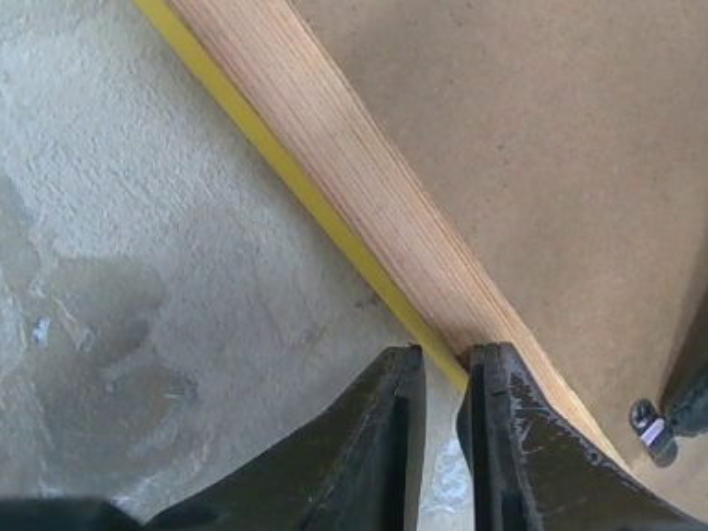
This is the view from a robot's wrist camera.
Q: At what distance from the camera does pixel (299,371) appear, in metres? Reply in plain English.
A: From the viewpoint of this photo, pixel (299,371) is 0.155 m away.
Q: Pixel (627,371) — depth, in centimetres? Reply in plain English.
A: Along the camera's viewing axis, pixel (627,371) is 17.8 cm out.
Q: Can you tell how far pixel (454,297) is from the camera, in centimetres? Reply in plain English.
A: The camera sees pixel (454,297) at a depth of 14.3 cm.
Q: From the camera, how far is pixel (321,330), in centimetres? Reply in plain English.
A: The camera sees pixel (321,330) at a depth of 15.5 cm.
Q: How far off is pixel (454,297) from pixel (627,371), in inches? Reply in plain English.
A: Going straight from pixel (627,371) to pixel (454,297) covers 2.4 in.
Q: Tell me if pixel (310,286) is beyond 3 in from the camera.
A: Yes
